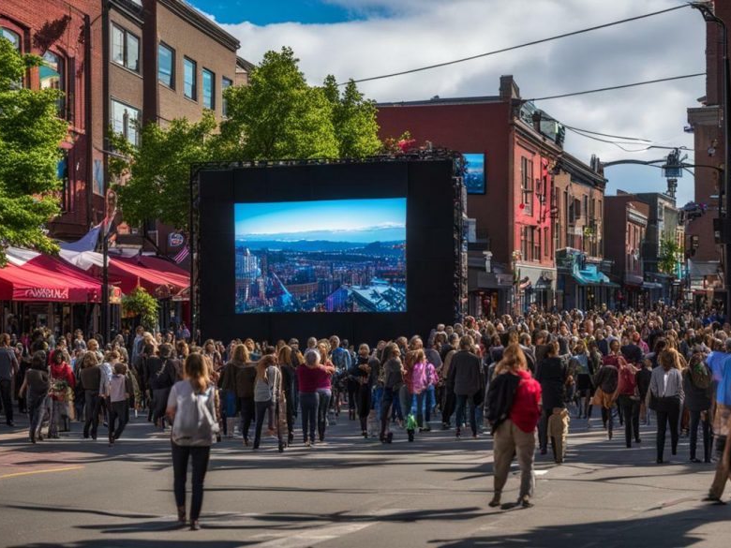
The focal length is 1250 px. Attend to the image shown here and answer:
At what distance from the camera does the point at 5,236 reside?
26789 mm

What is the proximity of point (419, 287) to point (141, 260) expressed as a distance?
16.2m

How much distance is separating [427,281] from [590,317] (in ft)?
38.6

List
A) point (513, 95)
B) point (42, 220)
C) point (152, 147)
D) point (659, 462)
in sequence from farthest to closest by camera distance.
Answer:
1. point (513, 95)
2. point (152, 147)
3. point (42, 220)
4. point (659, 462)

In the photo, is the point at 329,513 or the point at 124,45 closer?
the point at 329,513

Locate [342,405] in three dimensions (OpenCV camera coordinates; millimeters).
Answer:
(-568, 3250, 31006)

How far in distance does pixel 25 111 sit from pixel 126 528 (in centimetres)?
1727

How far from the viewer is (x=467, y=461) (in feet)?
59.6

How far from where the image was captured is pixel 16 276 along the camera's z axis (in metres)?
31.8

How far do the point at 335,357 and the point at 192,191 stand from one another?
725 centimetres

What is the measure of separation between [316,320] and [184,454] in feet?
61.7

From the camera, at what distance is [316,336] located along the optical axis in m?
31.4

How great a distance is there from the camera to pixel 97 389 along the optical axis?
878 inches

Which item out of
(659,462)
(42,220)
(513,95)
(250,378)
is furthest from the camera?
(513,95)

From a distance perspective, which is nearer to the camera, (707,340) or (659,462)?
(659,462)

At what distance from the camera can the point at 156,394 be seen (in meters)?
22.6

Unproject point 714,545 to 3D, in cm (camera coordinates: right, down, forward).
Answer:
(302, 235, 1072)

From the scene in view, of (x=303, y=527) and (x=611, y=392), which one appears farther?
(x=611, y=392)

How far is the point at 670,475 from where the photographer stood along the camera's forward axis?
16234 mm

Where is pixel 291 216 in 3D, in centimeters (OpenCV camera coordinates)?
(-183, -142, 3119)

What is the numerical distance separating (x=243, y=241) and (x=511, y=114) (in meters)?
35.4

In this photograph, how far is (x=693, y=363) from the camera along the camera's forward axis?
17665 mm

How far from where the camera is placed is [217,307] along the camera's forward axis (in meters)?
31.6
